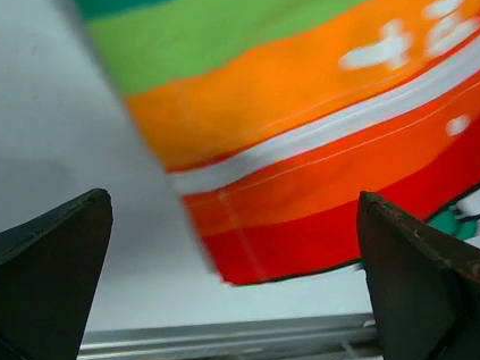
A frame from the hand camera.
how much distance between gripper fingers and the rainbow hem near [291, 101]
Approx. 2.2 inches
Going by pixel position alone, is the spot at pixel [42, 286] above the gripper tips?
No
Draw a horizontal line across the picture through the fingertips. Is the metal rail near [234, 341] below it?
Yes
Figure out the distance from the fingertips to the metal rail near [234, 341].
Approx. 6.1 inches
